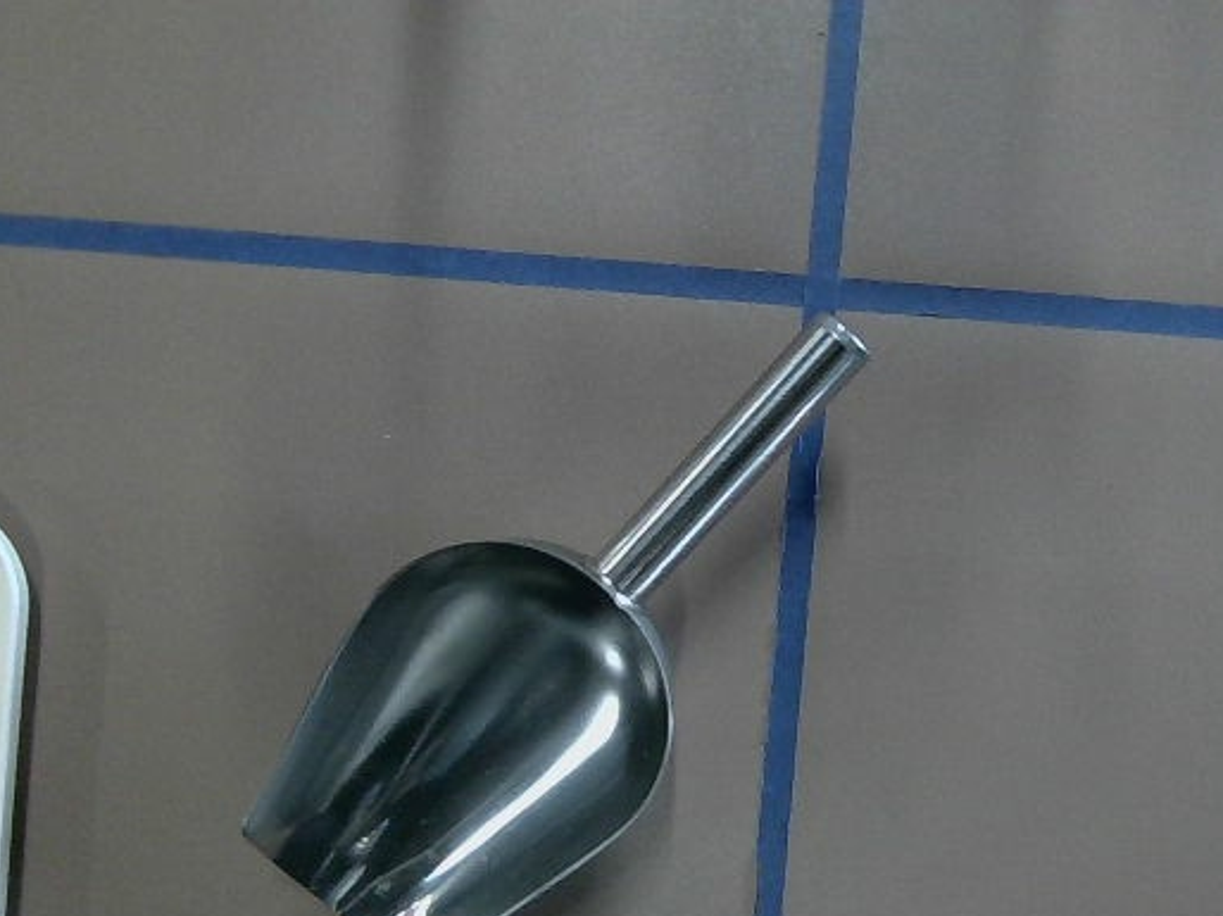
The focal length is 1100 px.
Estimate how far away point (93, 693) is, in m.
0.355
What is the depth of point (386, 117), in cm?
34.6
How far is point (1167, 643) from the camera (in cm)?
34.5
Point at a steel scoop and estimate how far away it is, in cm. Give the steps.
Location: (479, 750)
Endpoints: (324, 900), (852, 332)
Size in the image = sqrt((852 - 324)^2 + (900 - 332)^2) = 776 px
True size ≈ 23.4 cm
Depth = focal length * true size / size in the image = 1100 * 23.4 / 776 = 33.2 cm
